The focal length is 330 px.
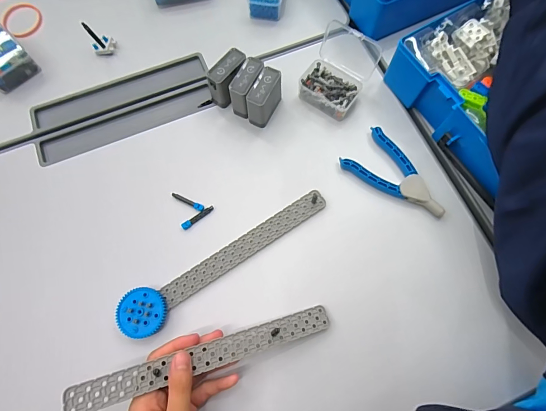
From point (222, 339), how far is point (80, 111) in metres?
0.362

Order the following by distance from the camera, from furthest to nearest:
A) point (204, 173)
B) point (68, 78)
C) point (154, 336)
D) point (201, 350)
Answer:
point (68, 78) > point (204, 173) > point (154, 336) > point (201, 350)

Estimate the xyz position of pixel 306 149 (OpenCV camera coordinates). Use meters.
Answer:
(0.043, -0.072, 0.426)

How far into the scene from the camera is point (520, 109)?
0.316 meters

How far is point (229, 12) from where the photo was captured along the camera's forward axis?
0.499 m

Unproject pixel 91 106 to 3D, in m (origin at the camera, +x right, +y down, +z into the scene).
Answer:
(-0.253, -0.138, 0.459)

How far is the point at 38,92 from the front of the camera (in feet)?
1.482

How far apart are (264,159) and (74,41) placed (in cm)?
33.7

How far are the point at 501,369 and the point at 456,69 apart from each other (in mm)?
336

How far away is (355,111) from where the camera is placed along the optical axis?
1.444 feet

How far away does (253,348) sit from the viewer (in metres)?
0.327

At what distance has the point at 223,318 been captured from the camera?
0.364 meters

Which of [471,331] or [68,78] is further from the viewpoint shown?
[68,78]

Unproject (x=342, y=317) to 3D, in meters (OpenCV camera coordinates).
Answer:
(0.077, 0.123, 0.364)

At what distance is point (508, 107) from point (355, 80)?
174mm

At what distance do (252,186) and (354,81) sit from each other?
190 millimetres

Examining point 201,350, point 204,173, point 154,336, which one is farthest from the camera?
point 204,173

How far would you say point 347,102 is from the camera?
1.367 ft

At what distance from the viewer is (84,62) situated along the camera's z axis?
468mm

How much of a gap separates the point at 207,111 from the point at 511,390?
47.1 centimetres

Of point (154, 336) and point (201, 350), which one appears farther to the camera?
point (154, 336)

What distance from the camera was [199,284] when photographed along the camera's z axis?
0.370 metres
